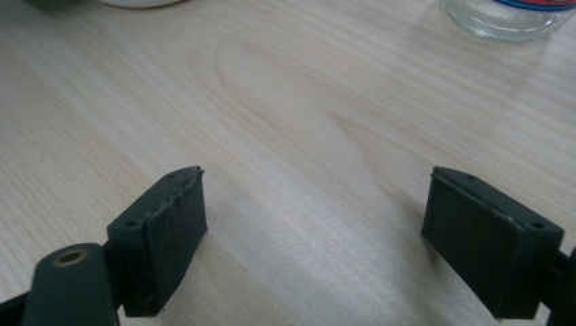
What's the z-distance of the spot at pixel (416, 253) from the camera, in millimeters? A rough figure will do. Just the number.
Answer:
103
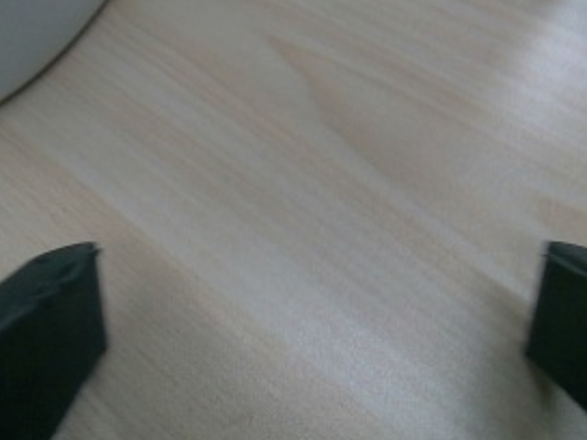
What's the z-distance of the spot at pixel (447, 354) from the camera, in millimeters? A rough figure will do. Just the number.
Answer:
103
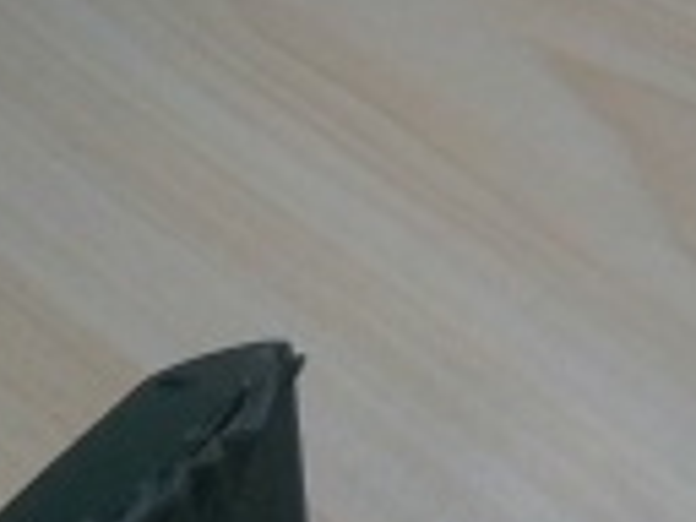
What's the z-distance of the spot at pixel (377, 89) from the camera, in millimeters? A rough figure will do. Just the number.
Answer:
177
